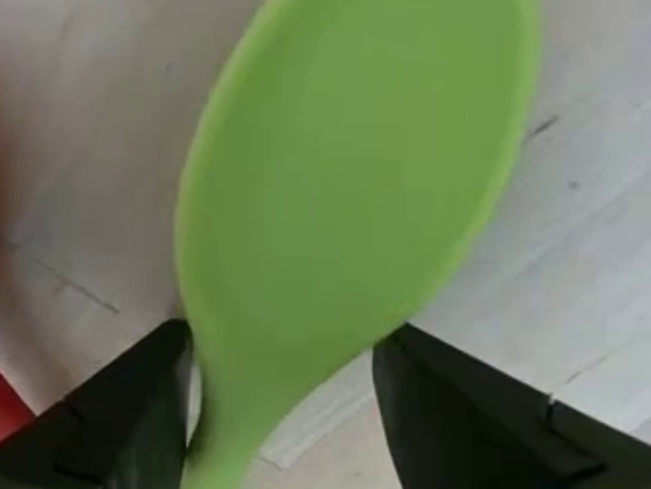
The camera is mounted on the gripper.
(1) how far away is pixel (421, 197) from pixel (45, 389)
[cm]
Solution: 6.2 cm
(2) what is distance of pixel (421, 197) to the camera
[cm]
Solution: 9.0 cm
(3) Range to pixel (45, 389) (cm)?
Solution: 9.3 cm
(4) Please tell me the depth of pixel (149, 329) as seen from the camera. [cm]
Solution: 9.4 cm
(5) What's the camera-distance offset of pixel (337, 245) beyond pixel (105, 449) (cm)?
Solution: 2.9 cm
(6) Could you estimate how far pixel (77, 227) is from the camera (cm)?
Solution: 8.5 cm
(7) What is the distance between the camera and pixel (573, 325) (cm)?
Solution: 11.2 cm
(8) Pixel (337, 245) from pixel (77, 227), distance (cm)?
Solution: 3.6 cm
